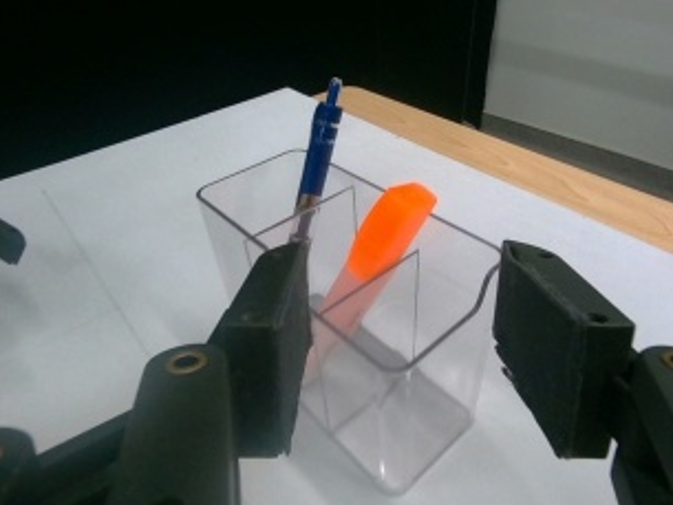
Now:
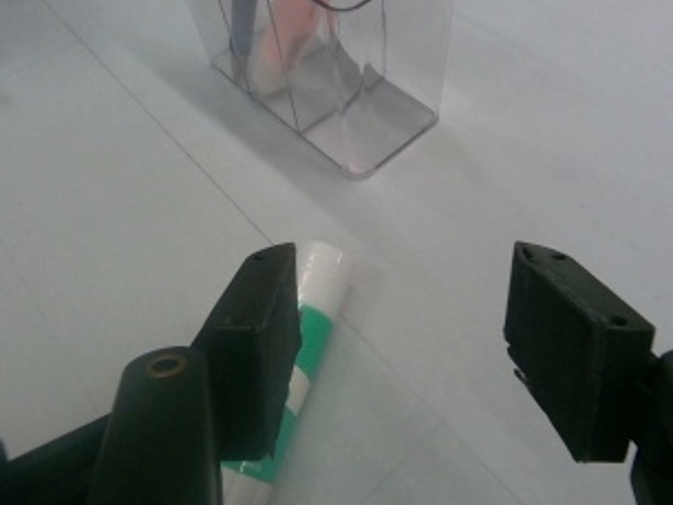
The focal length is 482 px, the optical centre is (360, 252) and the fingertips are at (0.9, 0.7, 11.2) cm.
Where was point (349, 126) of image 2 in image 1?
[385, 428]
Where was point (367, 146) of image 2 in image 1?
[403, 453]
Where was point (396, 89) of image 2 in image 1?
[431, 383]
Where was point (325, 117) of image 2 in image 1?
[357, 414]
